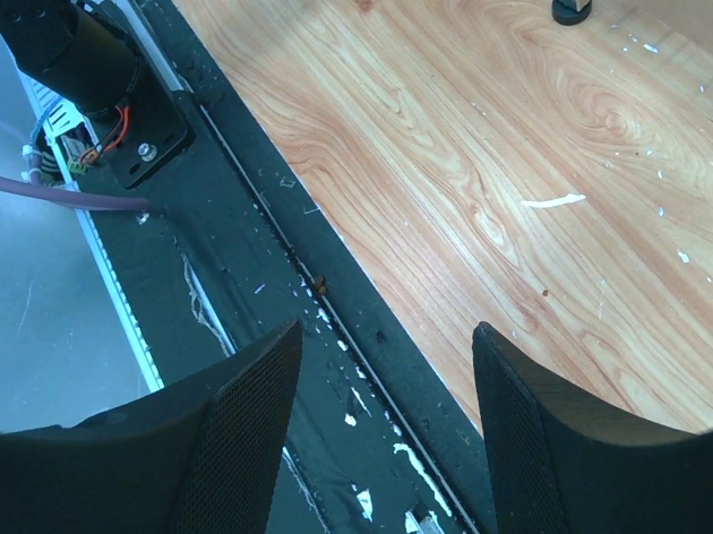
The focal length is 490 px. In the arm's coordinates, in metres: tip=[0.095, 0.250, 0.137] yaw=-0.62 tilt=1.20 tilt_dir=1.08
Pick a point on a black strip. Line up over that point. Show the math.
Black strip: at (444, 430)
Going straight down, the gripper lands at: (466, 373)
Gap right in the picture ≈ -0.013 m
Gap up in the picture ≈ -0.029 m
Picture right, in the arm's axes = (cos(yaw), sin(yaw)) = (cos(-0.62), sin(-0.62)) = (0.814, -0.581)
Picture up, in the arm's axes = (-sin(yaw), cos(yaw)) = (0.581, 0.814)
Move = gap right · picture right + gap up · picture up = -0.013 · (0.814, -0.581) + (-0.029) · (0.581, 0.814) = (-0.027, -0.016) m
New position = tip + move = (0.095, 0.250) + (-0.027, -0.016) = (0.068, 0.234) m
Distance to move = √((-0.027)² + (-0.016)²) = 0.031 m
Lined up before moving (within 0.02 m)? 0.031 ≥ 0.02, so no
